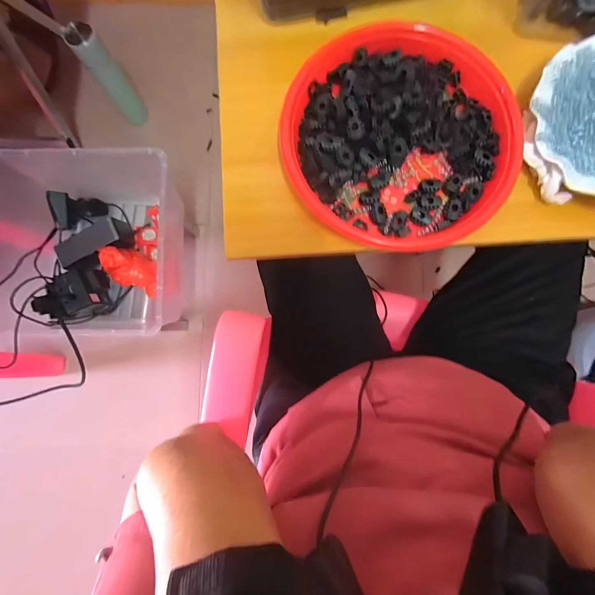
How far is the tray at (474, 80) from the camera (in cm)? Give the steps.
Endpoints: (278, 135), (522, 135)
Physical span: about 25.5 cm
Span in the image = 522 - 278 = 244 px
Focal length: about 300 px
Distance from the camera = focal length * physical span / span in the image = 300 * 25.5 / 244 = 31.4 cm
